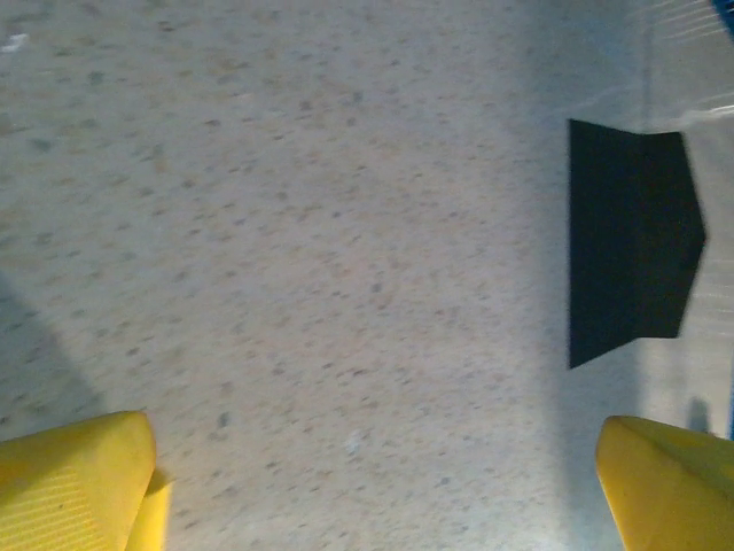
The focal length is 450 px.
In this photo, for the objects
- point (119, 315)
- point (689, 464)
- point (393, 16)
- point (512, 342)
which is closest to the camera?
point (689, 464)

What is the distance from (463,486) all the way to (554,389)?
10.2 cm

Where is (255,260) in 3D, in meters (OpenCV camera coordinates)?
(-0.042, -0.006, 0.168)

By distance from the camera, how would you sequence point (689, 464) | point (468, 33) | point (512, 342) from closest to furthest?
point (689, 464) < point (468, 33) < point (512, 342)

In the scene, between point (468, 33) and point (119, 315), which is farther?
point (468, 33)

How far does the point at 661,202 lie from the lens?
0.375m

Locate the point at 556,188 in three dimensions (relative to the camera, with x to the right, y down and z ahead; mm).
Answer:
(126, -57, 296)

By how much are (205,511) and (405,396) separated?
10.1cm

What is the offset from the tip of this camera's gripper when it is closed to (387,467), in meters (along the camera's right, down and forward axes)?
(0.008, 0.059, 0.122)

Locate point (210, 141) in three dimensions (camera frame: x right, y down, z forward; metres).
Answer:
(-0.055, -0.046, 0.155)

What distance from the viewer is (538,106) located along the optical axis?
278 mm

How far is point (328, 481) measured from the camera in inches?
7.63

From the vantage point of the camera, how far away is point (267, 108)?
0.168m

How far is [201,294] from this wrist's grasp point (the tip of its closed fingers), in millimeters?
91

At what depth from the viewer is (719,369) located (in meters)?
0.554

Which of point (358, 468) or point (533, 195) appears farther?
point (533, 195)

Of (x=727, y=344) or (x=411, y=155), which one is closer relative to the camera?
(x=411, y=155)

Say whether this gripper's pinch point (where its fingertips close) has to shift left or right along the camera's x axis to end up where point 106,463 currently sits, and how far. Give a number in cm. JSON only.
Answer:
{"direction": "left", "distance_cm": 4.8}

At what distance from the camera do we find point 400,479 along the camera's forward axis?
22.1 cm

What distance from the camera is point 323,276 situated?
0.187 m

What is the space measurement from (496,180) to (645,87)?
0.228m

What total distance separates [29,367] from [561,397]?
12.04 inches

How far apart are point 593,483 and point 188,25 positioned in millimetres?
396

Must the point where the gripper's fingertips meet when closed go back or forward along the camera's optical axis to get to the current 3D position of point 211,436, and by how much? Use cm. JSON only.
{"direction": "forward", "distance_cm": 6.8}

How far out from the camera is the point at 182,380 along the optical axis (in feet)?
0.505

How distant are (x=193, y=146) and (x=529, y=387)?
24.3 centimetres

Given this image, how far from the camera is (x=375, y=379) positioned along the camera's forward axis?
8.17 inches
